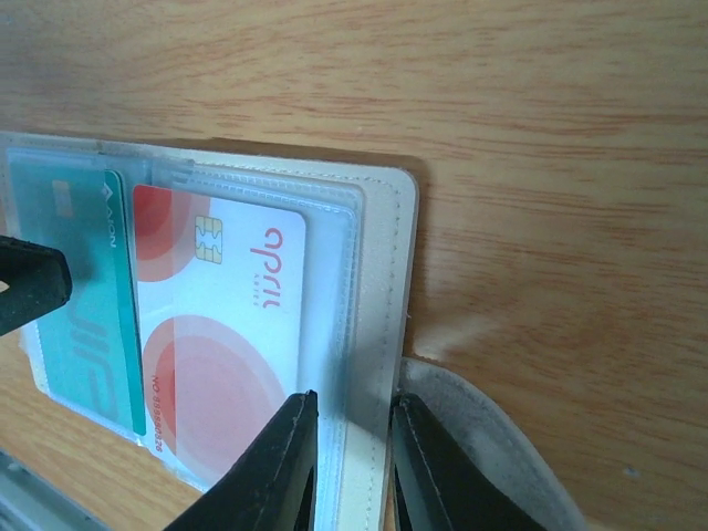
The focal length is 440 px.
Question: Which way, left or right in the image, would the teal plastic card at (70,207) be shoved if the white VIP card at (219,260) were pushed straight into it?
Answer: Left.

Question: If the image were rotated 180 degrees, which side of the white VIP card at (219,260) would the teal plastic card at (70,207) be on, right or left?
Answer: Right.

